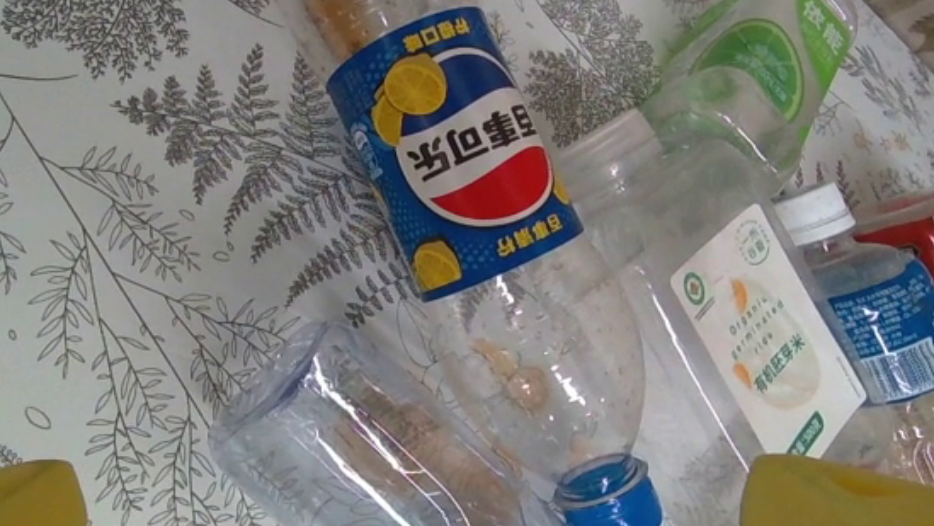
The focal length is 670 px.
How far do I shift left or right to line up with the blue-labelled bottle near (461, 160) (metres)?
0.016 right
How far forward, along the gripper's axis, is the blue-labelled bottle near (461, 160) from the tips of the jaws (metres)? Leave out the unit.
0.112
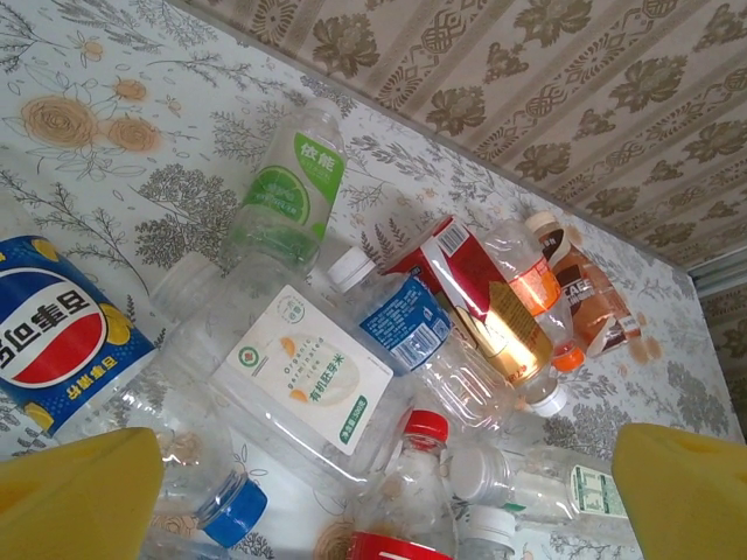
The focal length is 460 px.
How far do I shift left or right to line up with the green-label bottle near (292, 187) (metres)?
0.058 left
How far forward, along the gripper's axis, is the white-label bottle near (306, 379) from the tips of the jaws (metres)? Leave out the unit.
0.135
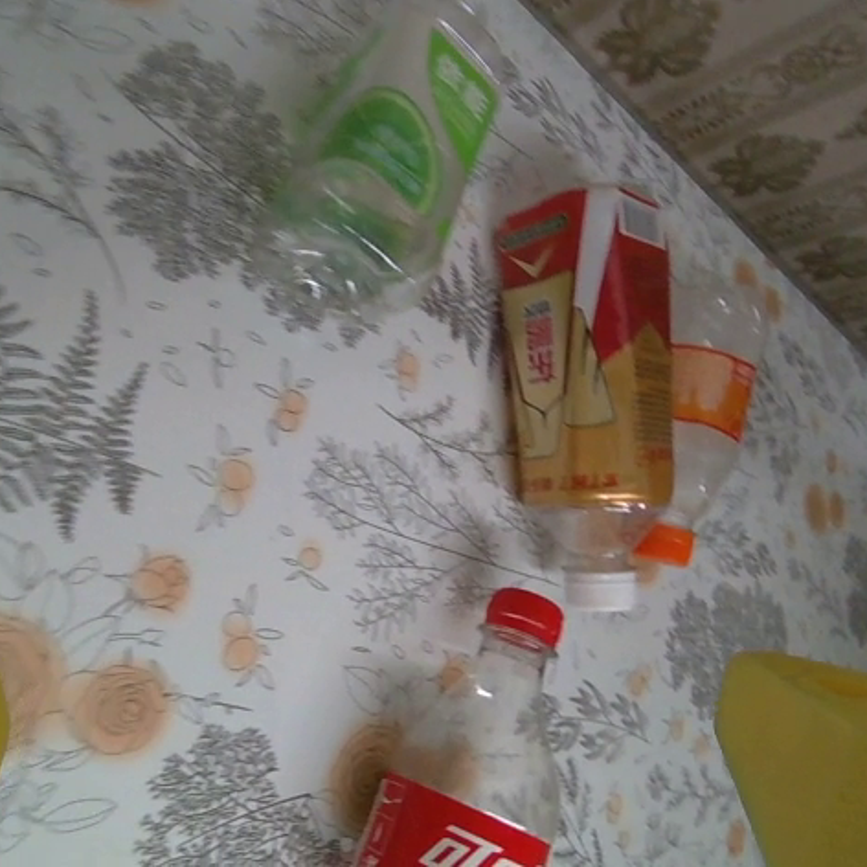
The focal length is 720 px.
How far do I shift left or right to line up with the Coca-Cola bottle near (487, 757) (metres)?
0.047 right
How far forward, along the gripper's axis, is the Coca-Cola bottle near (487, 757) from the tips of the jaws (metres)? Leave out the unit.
0.102
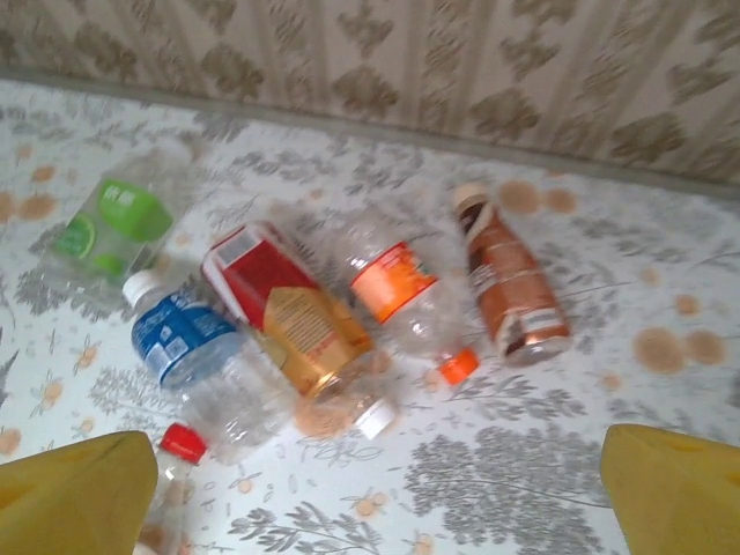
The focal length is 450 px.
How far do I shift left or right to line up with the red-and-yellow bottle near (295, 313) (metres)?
0.054 left
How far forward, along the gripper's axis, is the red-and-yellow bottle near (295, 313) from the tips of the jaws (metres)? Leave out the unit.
0.206
